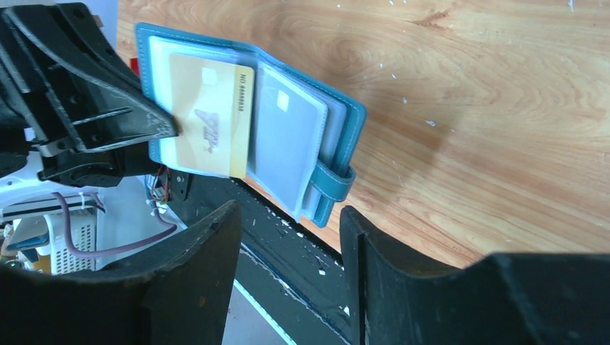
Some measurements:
(1) I'm about to grab the pale credit card near (212,84). How wide is it? Answer in centimetres.
Solution: 5.3 cm
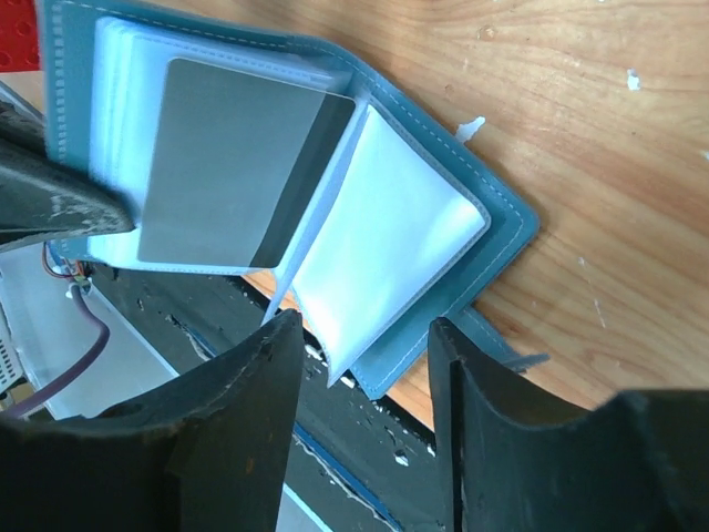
(2) I'm about to grab the grey credit card near (252,128). How wide is it? Answer in centimetres.
Solution: 5.2 cm
